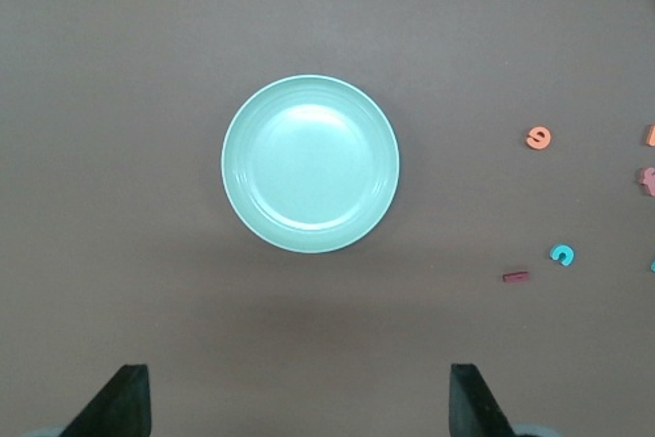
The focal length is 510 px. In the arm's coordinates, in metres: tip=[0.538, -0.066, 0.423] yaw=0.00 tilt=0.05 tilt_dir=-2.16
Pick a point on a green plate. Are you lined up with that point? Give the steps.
Green plate: at (310, 154)
Spot straight below the gripper: (335, 188)
Gap right in the picture ~ -0.027 m
Gap up in the picture ~ 0.041 m
Picture right, in the arm's axes = (cos(yaw), sin(yaw)) = (cos(0.00), sin(0.00)) = (1.000, 0.000)
Picture up, in the arm's axes = (-sin(yaw), cos(yaw)) = (0.000, 1.000)
Move = gap right * picture right + gap up * picture up = -0.027 * (1.000, 0.000) + 0.041 * (0.000, 1.000) = (-0.027, 0.041) m
Goal = tip + move = (0.538, -0.066) + (-0.027, 0.041) = (0.511, -0.025) m
Distance to move = sqrt((-0.027)**2 + 0.041**2) = 0.049 m
Lined up (within 0.02 m)? 0.049 >= 0.02, so no
